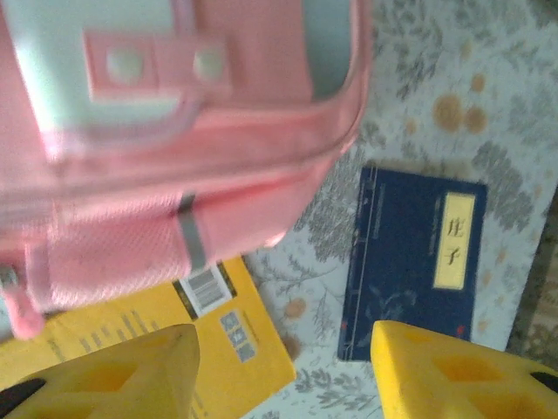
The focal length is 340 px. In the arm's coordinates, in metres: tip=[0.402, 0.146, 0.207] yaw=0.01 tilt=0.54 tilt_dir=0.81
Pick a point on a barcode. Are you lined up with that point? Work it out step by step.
Barcode: pixel (207, 290)
Spot straight below the gripper: (190, 244)
Offset right in the picture ≈ 0.010 m
Offset up in the picture ≈ -0.034 m
Picture right, in the arm's axes = (cos(yaw), sin(yaw)) = (cos(0.01), sin(0.01)) = (1.000, 0.010)
Picture up, in the arm's axes = (-sin(yaw), cos(yaw)) = (-0.010, 1.000)
Move = offset right × picture right + offset up × picture up = 0.010 × (1.000, 0.010) + (-0.034) × (-0.010, 1.000) = (0.010, -0.034) m
Goal = tip + move = (0.402, 0.146) + (0.010, -0.034) = (0.412, 0.112) m
Length of the move = √(0.010² + (-0.034)²) = 0.035 m
Lined up (within 0.02 m)? 0.035 ≥ 0.02, so no
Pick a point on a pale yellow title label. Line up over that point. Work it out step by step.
Pale yellow title label: pixel (454, 242)
Spot straight below the gripper: (190, 244)
Offset right in the picture ≈ 0.248 m
Offset up in the picture ≈ -0.013 m
Picture right, in the arm's axes = (cos(yaw), sin(yaw)) = (cos(0.01), sin(0.01)) = (1.000, 0.010)
Picture up, in the arm's axes = (-sin(yaw), cos(yaw)) = (-0.010, 1.000)
Move = offset right × picture right + offset up × picture up = 0.248 × (1.000, 0.010) + (-0.013) × (-0.010, 1.000) = (0.248, -0.011) m
Goal = tip + move = (0.402, 0.146) + (0.248, -0.011) = (0.650, 0.135) m
Length of the move = √(0.248² + (-0.011)²) = 0.248 m
Lined up already (within 0.02 m)? 0.248 ≥ 0.02, so no
